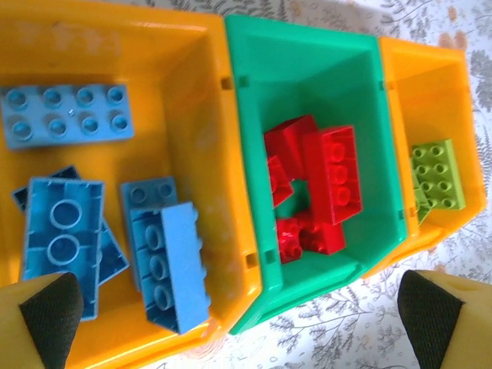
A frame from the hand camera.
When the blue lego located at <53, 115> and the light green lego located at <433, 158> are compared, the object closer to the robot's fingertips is the blue lego.
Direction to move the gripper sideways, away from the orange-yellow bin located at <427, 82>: left.
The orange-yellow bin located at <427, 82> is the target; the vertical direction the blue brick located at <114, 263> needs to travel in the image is up.
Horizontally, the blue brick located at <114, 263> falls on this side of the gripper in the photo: left
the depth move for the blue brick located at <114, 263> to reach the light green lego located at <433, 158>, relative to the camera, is farther
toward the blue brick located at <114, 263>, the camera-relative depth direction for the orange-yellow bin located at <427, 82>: closer
